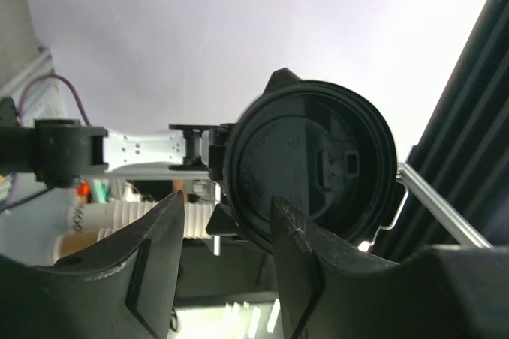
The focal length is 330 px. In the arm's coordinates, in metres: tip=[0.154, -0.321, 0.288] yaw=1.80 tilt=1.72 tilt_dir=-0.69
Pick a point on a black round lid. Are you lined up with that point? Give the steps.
Black round lid: pixel (311, 154)
Spot straight below the gripper: (225, 199)
Error right in the picture ≈ -0.016 m (measured parallel to the ground, though from here the point appears right of the landing spot)
Error up in the picture ≈ -0.016 m (measured parallel to the ground, though from here the point appears above the landing spot)
Picture right, in the arm's axes = (cos(yaw), sin(yaw)) = (cos(1.80), sin(1.80)) = (-0.227, 0.974)
Picture up, in the arm's axes = (-sin(yaw), cos(yaw)) = (-0.974, -0.227)
Move = error right * picture right + error up * picture up = -0.016 * (-0.227, 0.974) + (-0.016) * (-0.974, -0.227) = (0.019, -0.012) m
Goal = tip + move = (0.154, -0.321) + (0.019, -0.012) = (0.173, -0.333) m
Distance to move = sqrt(0.019^2 + (-0.012)^2) = 0.022 m
Lined up (within 0.02 m)? 0.022 >= 0.02, so no
